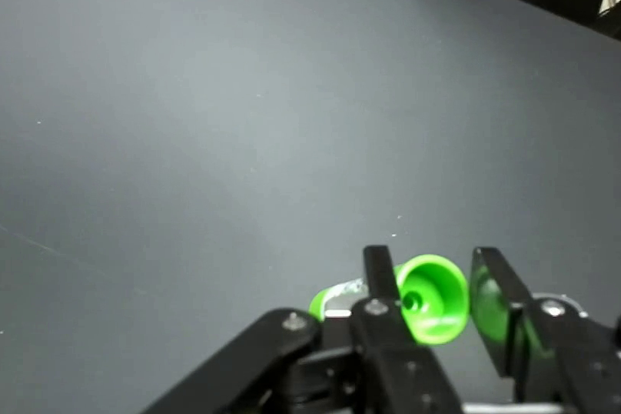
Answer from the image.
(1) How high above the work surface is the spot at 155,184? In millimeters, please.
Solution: about 0 millimetres
